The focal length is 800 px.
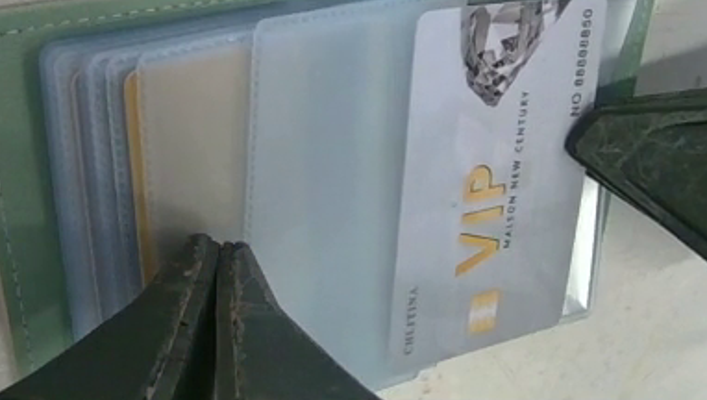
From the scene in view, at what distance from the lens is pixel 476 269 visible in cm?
21.2

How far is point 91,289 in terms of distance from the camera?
0.15m

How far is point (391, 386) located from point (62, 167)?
11.6 cm

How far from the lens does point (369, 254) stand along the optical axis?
0.623 feet

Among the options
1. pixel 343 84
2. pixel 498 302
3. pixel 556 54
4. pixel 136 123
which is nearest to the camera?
pixel 136 123

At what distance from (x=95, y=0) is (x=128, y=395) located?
0.257 feet

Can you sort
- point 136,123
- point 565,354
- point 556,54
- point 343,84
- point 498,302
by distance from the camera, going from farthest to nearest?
point 565,354 → point 498,302 → point 556,54 → point 343,84 → point 136,123

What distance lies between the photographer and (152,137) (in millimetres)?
146

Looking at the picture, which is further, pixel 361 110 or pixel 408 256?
pixel 408 256

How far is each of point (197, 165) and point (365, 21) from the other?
0.04m

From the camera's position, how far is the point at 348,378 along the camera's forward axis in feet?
0.28

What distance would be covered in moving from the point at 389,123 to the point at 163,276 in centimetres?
7.4

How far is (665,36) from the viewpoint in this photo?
21.7 cm

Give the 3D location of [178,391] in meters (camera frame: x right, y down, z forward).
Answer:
(-0.017, 0.019, 0.078)

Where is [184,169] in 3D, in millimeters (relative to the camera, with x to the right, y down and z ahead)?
(-33, -6, 153)

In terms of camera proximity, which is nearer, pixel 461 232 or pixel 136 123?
pixel 136 123

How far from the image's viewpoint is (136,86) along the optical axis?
0.457ft

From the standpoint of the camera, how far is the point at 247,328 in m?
0.10

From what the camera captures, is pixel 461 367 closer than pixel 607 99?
No

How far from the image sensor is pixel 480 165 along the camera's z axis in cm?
19.6

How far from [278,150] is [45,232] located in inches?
1.93

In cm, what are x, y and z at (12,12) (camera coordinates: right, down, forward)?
(-5.5, -3.1, 12.3)
